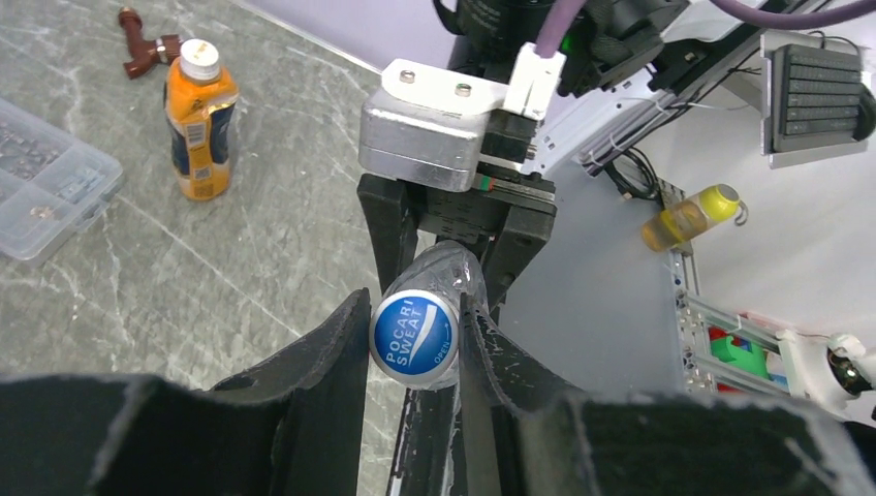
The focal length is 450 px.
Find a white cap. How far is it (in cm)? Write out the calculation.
Position in the image: (198, 54)
Opposite edges: (200, 39), (200, 80)
Apparent size = 80 - 39 = 41 px
Actual size ≈ 3.5 cm
Distance = focal length · actual size / apparent size = 450 · 3.5 / 41 = 38.4 cm
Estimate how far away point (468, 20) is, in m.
0.201
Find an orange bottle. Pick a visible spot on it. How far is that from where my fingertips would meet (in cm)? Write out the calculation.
Where the fingertips would meet: pixel (418, 303), depth ≈ 14.9 cm
Orange bottle: pixel (201, 88), depth ≈ 40.0 cm
Ahead = object depth - fingertip depth = 40.0 - 14.9 = 25.1 cm
Right of the fingertips ≈ -20.6 cm
Down from the fingertips ≈ -16.4 cm
Distance = √(ahead² + right² + down²) = √(25.1² + (-20.6)² + (-16.4)²) = 36.4 cm
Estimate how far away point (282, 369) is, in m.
0.083
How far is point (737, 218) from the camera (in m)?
0.802
